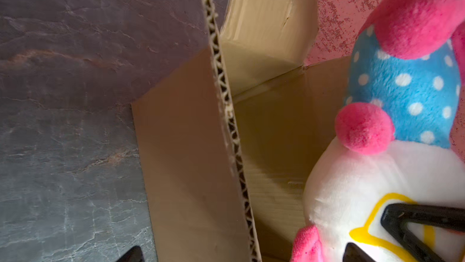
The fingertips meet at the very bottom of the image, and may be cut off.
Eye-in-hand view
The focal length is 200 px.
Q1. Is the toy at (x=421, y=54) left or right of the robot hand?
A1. right

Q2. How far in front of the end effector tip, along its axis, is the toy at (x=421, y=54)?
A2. approximately 64 mm

